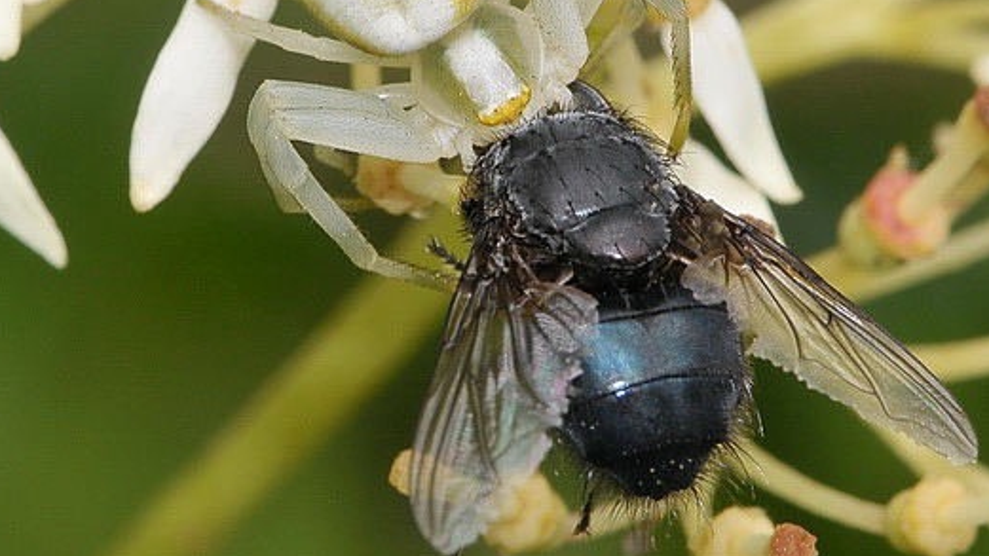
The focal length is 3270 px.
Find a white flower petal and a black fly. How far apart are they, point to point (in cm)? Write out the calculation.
White flower petal: at (190, 84), depth ≈ 8.5 cm
Black fly: at (627, 331), depth ≈ 7.8 cm
Gap across the image ≈ 1.3 cm
Depth gap = 8.5 − 7.8 = 0.7 cm
Distance = √(gap across the image² + depth gap²) = √(1.3² + 0.7²) = 1.5 cm
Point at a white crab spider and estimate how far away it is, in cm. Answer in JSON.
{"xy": [437, 2], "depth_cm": 8.2}
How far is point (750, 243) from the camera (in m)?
0.084
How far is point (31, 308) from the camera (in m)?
0.108
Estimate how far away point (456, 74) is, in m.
0.084
